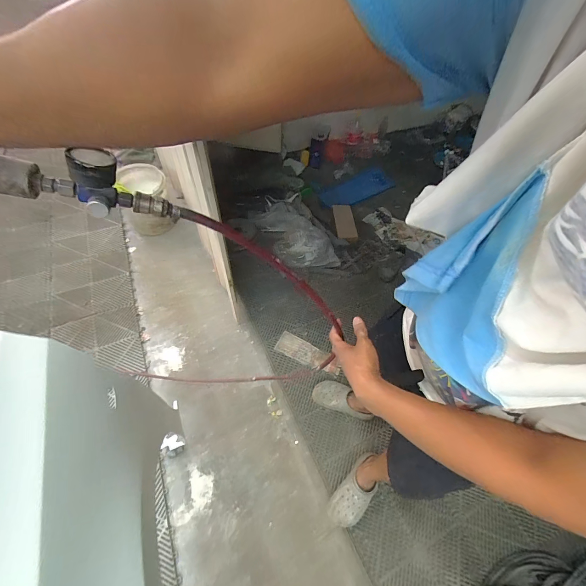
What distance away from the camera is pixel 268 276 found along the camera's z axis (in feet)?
5.48

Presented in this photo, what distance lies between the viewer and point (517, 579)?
1021 mm

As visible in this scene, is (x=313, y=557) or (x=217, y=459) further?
(x=217, y=459)

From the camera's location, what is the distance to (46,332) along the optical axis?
140.8cm

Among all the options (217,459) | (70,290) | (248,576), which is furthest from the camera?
(70,290)

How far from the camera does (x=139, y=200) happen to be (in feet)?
1.03

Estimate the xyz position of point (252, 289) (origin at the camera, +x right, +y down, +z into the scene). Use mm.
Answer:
(-220, -19, 1598)

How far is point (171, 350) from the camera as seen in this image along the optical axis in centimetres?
145.8

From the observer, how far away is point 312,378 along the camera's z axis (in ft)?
4.55

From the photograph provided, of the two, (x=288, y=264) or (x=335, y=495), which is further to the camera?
(x=288, y=264)

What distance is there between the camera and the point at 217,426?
1265 mm

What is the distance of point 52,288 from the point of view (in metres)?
1.56

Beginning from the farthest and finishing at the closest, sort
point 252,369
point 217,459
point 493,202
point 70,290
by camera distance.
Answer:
point 70,290, point 252,369, point 217,459, point 493,202

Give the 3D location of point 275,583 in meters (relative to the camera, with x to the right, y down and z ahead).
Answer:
(-0.060, 0.992, 0.999)

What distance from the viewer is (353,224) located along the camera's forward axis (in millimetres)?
1892

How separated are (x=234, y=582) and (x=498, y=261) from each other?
1.33 metres

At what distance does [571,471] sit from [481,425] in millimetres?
83

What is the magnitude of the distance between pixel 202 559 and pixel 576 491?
123.4cm

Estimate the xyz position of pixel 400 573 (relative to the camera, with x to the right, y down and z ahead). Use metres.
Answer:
(0.377, 0.986, 1.026)

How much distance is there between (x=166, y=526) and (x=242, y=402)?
19.75 inches

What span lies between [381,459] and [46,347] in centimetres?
109.1

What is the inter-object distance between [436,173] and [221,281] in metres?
1.67

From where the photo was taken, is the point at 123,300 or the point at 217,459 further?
the point at 123,300
